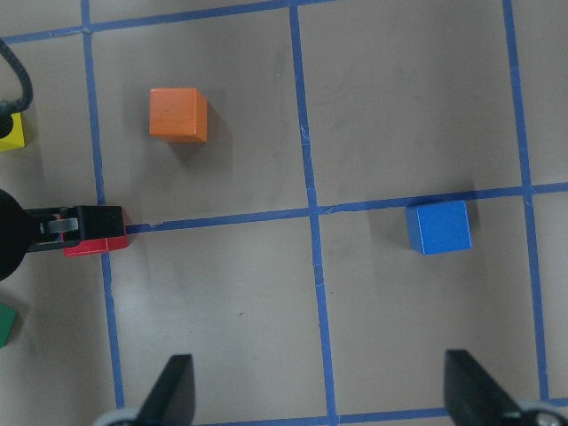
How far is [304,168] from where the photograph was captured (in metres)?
0.47

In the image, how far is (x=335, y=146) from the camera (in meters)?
0.47

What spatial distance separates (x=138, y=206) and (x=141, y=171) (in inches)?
1.59

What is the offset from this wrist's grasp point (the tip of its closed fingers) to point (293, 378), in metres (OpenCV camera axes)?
(-0.003, 0.132, 0.312)

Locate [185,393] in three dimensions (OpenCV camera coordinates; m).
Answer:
(-0.033, 0.059, 0.134)

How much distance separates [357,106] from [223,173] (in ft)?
0.56

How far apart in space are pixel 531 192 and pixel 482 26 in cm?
19.2

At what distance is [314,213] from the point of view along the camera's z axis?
46.9 centimetres

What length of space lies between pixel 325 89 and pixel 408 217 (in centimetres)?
17.2

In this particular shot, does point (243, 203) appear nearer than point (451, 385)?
No

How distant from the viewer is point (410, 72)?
46.2cm

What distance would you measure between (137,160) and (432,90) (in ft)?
1.13

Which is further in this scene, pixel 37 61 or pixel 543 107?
pixel 37 61

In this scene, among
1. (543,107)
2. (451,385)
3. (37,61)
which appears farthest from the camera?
(37,61)

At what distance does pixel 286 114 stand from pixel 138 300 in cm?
27.6

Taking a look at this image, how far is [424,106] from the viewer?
18.17 inches

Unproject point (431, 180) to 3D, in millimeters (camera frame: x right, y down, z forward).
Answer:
(163, -36, 462)

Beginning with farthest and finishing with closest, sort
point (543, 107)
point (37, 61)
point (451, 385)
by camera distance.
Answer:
point (37, 61) → point (543, 107) → point (451, 385)

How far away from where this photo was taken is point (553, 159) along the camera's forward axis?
17.87 inches

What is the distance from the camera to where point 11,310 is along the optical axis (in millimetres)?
485

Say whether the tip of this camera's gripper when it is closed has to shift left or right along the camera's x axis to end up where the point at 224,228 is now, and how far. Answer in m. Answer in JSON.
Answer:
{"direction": "left", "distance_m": 0.083}

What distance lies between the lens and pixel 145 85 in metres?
0.48

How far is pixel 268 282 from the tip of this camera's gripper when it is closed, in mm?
315

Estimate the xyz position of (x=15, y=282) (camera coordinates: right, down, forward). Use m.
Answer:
(-0.321, 0.083, 0.489)

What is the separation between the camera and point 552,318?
0.46 m

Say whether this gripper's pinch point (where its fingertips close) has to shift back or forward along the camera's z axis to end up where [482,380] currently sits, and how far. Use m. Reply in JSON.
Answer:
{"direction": "back", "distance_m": 0.039}
